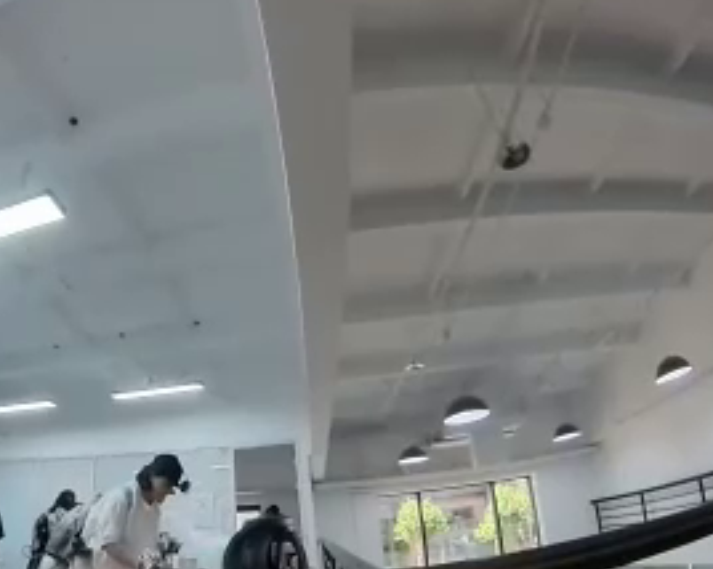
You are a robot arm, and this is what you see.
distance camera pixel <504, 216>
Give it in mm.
4401 millimetres

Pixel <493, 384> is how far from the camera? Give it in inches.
284.7 inches

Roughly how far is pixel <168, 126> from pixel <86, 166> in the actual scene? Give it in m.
0.738 metres

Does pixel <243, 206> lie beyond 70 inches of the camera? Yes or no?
Yes

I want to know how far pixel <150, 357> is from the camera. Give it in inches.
204.7 inches

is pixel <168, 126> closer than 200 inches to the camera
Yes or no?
Yes

